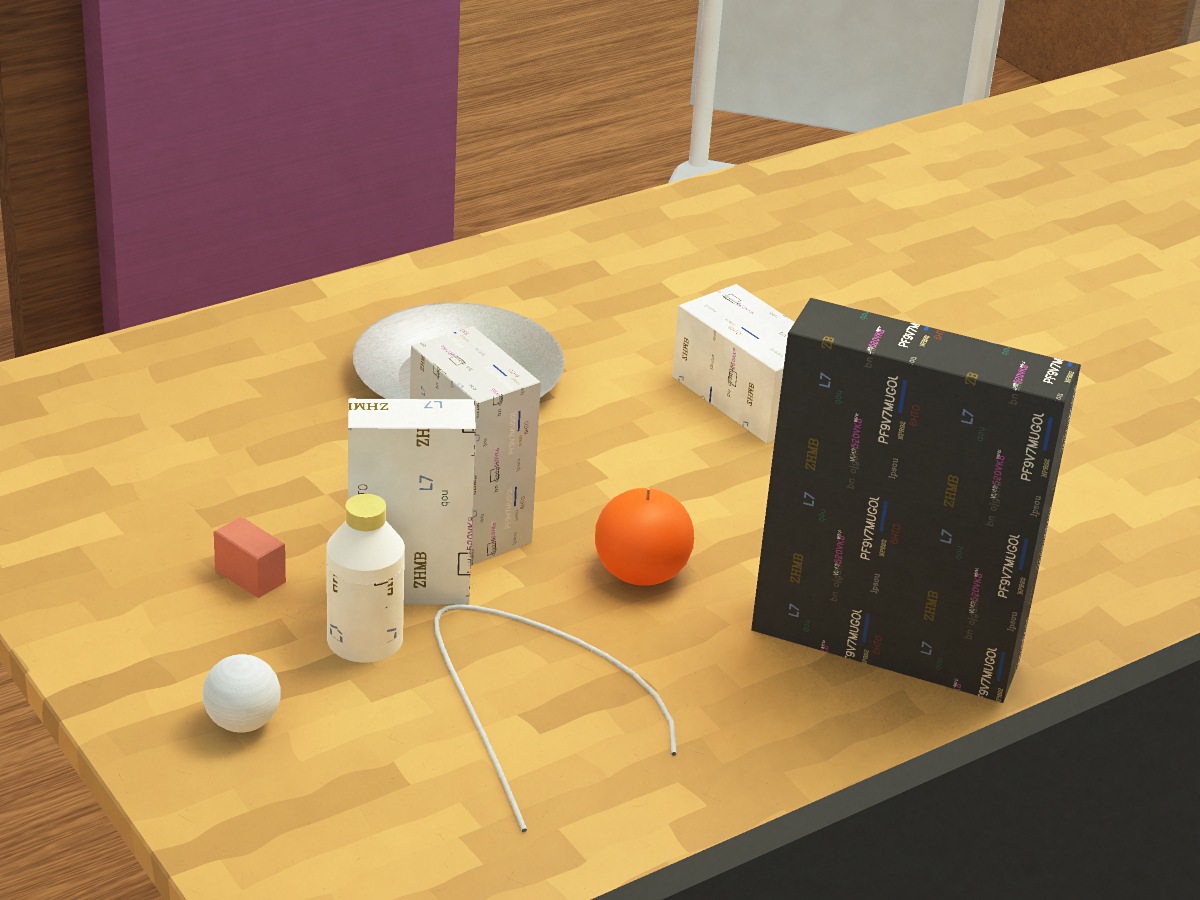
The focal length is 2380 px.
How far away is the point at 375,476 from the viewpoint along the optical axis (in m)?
1.810

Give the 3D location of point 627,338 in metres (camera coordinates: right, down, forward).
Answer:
(0.026, -0.105, 2.233)

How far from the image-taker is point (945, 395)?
1.704 m

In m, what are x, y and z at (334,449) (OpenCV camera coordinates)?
(-0.229, 0.000, 2.055)

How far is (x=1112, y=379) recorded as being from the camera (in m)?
2.225

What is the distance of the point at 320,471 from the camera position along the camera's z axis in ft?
6.649

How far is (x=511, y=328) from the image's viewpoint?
220.3cm

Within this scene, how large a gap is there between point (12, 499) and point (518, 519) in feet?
1.382

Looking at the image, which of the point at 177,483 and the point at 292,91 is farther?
the point at 292,91

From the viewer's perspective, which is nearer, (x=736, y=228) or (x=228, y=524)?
(x=228, y=524)

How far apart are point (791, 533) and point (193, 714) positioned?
470mm

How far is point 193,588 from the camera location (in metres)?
1.885

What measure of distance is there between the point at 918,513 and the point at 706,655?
0.210 meters

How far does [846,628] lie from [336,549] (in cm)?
39.9

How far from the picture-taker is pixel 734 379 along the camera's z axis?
2.108 metres

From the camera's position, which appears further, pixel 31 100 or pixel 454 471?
pixel 31 100

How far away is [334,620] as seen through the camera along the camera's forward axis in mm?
1811

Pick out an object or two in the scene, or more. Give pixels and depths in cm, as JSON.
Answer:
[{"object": "bottle", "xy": [365, 583], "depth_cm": 177.9}]
